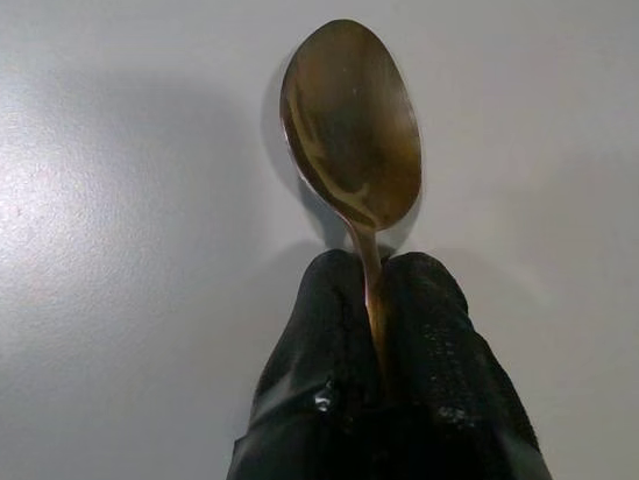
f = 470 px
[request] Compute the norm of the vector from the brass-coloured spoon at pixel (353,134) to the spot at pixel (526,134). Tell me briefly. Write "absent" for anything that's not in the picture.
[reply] About 5.2 centimetres apart.
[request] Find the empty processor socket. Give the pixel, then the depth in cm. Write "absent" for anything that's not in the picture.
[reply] absent
